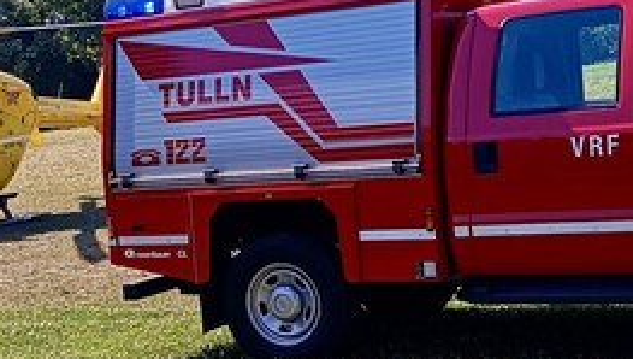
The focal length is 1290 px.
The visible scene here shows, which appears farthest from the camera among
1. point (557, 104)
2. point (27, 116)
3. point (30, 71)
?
point (30, 71)

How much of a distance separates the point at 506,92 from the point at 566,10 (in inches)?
23.9

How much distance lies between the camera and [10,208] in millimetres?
23166

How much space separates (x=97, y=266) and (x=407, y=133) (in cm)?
713

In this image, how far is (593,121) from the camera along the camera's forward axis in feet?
25.1

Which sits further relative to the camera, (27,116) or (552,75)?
(27,116)

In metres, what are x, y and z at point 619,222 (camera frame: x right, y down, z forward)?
(1.70, 0.24, 7.59)

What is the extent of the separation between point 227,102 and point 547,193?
2.23 m

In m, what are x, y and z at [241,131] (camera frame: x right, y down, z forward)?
(-0.50, -0.32, 8.61)

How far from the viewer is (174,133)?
8.86m

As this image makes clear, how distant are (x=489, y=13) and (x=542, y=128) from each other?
33.4 inches

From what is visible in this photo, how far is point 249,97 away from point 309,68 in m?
0.49

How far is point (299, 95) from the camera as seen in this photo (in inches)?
330

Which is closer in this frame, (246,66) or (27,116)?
(246,66)

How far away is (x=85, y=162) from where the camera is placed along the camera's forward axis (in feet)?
99.4

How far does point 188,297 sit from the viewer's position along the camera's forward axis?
466 inches

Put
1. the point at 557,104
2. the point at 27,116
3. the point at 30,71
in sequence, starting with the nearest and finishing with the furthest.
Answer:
1. the point at 557,104
2. the point at 27,116
3. the point at 30,71

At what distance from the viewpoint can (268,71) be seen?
852cm

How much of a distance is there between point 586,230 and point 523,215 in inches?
14.2

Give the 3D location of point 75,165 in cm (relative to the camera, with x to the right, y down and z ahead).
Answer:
(-565, -32, 3010)

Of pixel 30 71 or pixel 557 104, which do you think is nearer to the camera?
pixel 557 104

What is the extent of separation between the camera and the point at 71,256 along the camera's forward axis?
50.5ft

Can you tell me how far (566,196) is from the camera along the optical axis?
25.3 ft
